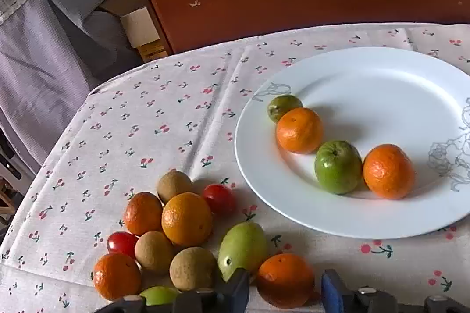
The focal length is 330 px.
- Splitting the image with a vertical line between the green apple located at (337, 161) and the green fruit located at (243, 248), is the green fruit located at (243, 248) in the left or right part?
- left
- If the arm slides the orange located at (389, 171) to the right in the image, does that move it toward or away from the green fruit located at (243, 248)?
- away from
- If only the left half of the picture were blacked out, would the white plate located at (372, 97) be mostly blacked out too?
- no
